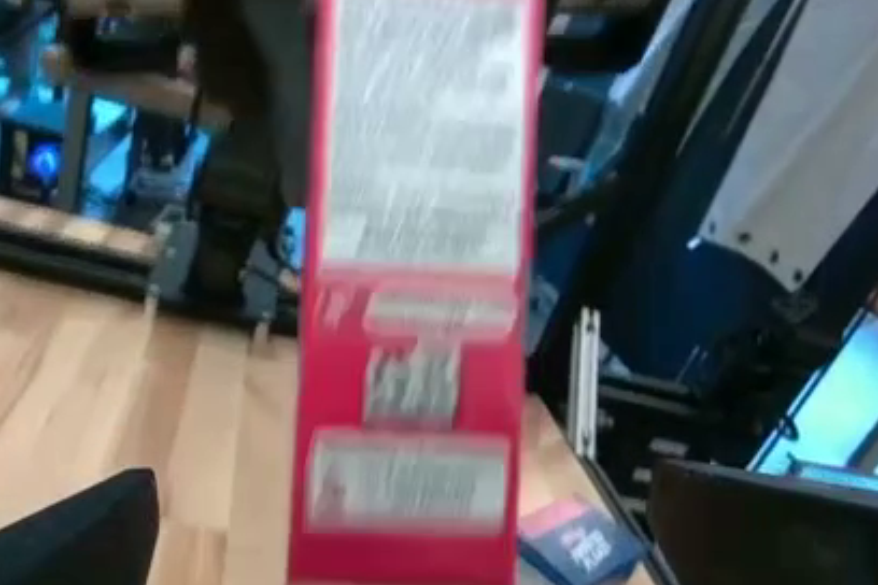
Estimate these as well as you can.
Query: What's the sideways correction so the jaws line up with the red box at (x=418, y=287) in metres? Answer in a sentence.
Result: Measured left/right from the fingertips, the red box sits 0.005 meters right.
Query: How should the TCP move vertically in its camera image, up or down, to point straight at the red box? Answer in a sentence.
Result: Per the wrist feed, pointing the jaws at the red box needs a move up.
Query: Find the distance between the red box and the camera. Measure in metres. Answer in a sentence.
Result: The picture puts the red box at a depth of 0.131 meters.
